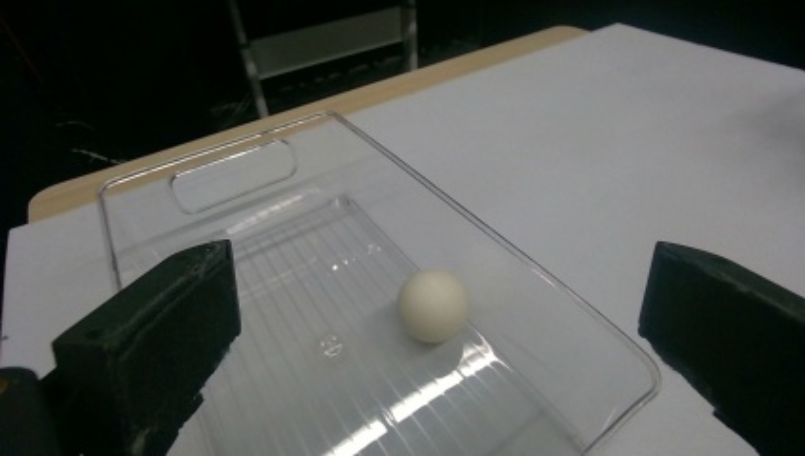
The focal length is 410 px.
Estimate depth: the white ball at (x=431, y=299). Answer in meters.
It's roughly 0.221 meters from the lens.
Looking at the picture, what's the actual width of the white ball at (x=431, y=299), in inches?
1.5 inches or so.
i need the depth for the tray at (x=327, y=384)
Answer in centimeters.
Approximately 22.7 centimeters.
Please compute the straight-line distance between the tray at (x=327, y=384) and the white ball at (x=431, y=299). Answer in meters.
About 0.075 meters, straight-line.
